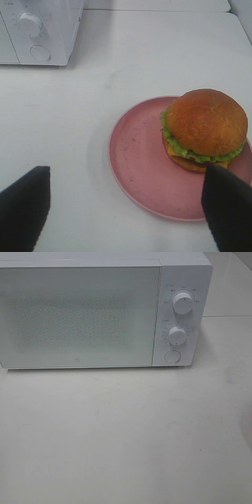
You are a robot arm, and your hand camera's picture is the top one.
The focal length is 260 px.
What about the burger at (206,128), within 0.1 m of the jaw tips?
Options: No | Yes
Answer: No
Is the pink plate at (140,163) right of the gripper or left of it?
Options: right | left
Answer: right
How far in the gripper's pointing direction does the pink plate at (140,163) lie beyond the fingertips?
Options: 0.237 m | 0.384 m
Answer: 0.237 m
